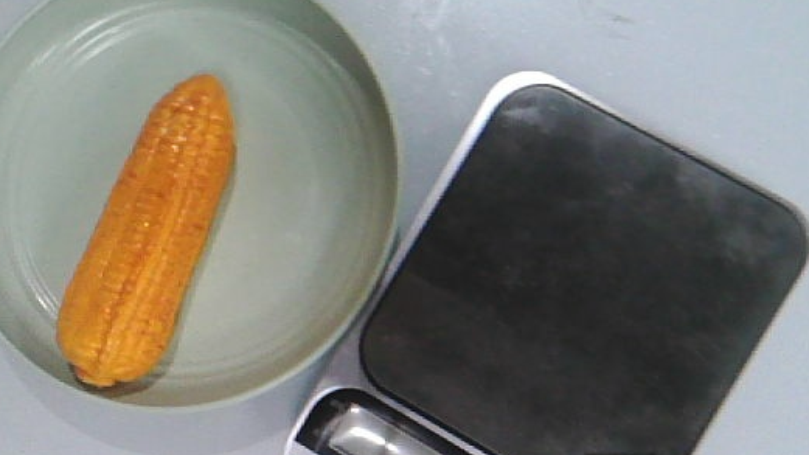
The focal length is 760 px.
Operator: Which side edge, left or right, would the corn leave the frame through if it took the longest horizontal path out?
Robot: Right
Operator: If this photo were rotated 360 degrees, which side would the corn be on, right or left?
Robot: Left
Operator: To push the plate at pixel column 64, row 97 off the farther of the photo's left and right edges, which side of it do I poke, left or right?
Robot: Left
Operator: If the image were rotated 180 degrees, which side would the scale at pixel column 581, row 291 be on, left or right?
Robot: Left
